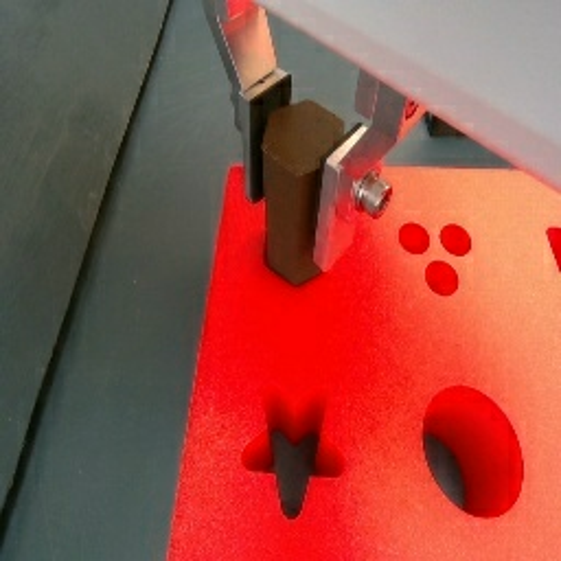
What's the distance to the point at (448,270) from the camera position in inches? around 6.4 inches
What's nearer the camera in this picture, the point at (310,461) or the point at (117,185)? the point at (310,461)
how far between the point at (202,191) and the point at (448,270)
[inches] around 6.8 inches
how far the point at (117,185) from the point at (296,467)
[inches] around 8.1 inches
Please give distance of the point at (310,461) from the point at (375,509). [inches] around 2.3 inches
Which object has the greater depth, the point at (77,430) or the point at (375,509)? the point at (77,430)
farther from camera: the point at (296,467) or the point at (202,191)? the point at (202,191)
